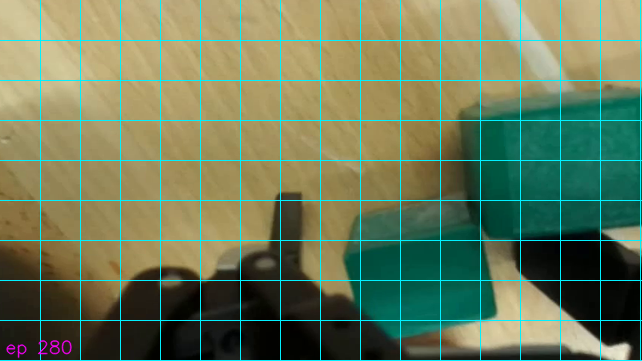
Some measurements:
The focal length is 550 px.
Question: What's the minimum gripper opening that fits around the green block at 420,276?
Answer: The green block at 420,276: about 32 millimetres.

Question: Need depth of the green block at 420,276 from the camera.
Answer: About 129 millimetres.

